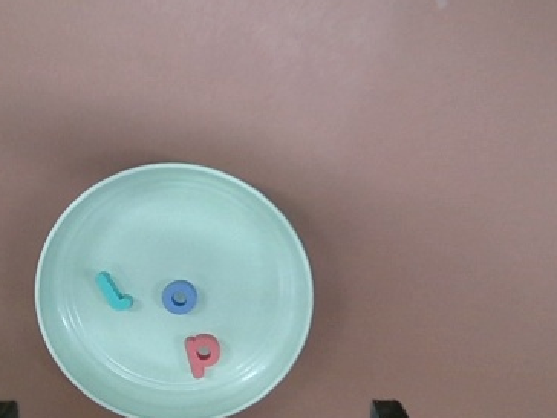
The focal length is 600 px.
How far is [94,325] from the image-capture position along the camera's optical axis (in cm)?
44.2

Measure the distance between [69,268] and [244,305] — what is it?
0.433 ft

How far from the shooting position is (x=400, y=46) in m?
0.421

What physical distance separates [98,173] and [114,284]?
83mm

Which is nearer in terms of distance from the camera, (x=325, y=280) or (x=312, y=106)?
(x=312, y=106)

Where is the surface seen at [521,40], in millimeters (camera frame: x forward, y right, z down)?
(427, 171, -119)

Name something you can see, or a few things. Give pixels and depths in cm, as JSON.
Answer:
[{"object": "green plate", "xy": [176, 221], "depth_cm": 43.2}]

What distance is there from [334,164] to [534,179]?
0.149 metres

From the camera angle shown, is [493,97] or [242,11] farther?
[493,97]

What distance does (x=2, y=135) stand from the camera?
0.412 meters

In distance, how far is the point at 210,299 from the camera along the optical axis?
44.7 cm

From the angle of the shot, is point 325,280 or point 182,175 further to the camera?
point 325,280

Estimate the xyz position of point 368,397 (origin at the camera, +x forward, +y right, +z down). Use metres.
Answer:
(0.480, 0.070, 0.149)

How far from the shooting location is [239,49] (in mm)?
412

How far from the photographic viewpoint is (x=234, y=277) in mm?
444

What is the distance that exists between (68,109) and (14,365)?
205 mm

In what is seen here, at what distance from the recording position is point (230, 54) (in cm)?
41.3

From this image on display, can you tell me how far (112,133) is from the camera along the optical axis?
41.8cm
